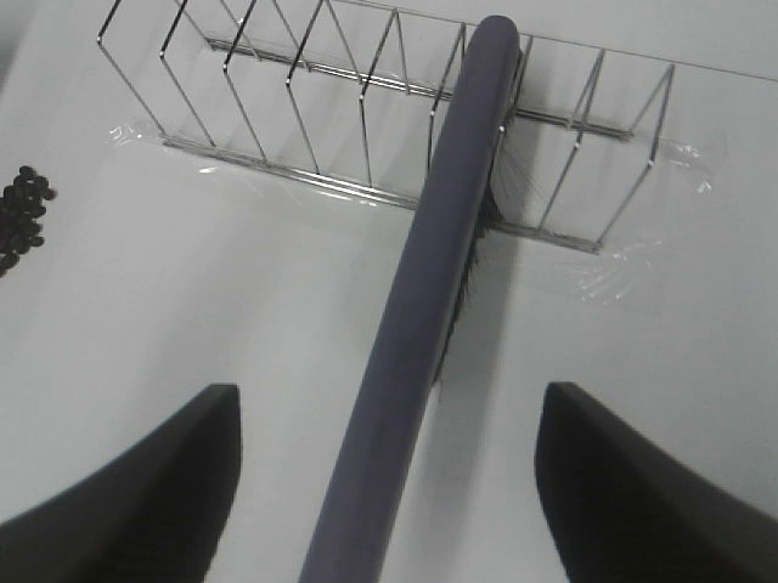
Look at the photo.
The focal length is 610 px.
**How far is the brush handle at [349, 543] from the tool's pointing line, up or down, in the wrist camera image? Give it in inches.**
4.0 down

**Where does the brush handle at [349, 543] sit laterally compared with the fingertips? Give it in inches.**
0.5 left

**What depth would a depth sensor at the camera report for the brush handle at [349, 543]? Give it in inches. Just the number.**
8.9

